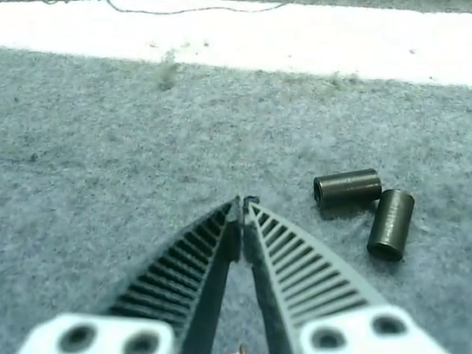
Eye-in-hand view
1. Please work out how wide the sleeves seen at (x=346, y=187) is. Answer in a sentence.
My estimate is 16 mm.
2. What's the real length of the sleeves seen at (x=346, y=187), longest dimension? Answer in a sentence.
It's 37 mm long.
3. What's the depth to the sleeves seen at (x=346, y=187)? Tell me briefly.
About 211 mm from the camera.
